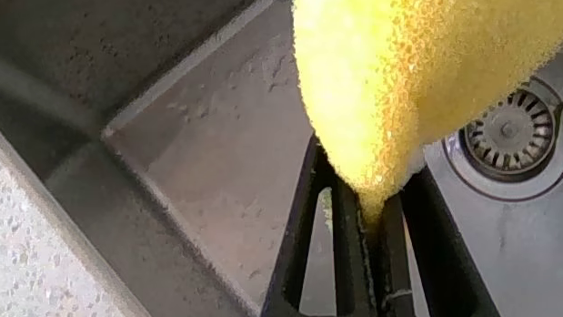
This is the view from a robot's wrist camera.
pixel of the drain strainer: (511, 132)
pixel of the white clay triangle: Not found.
